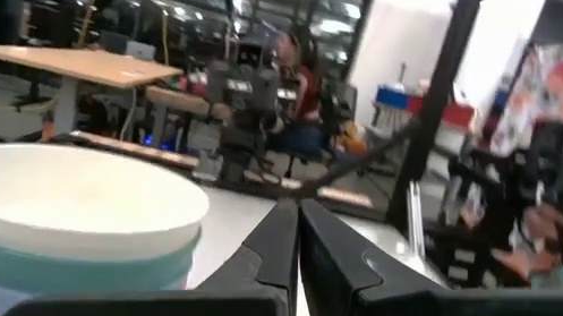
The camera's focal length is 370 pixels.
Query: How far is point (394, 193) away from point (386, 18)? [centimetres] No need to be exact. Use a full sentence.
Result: In the real scene, point (394, 193) and point (386, 18) are separated by 387 centimetres, point to point.
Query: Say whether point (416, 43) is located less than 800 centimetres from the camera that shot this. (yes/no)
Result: yes
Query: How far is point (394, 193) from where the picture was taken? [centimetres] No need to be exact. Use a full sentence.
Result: The camera is separated from point (394, 193) by 86 centimetres.
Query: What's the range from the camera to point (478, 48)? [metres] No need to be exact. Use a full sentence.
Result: The camera is separated from point (478, 48) by 4.04 metres.
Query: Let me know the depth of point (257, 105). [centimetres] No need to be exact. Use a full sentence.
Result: Point (257, 105) sits 58 centimetres from the camera.
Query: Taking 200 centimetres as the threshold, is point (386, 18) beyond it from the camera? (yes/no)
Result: yes
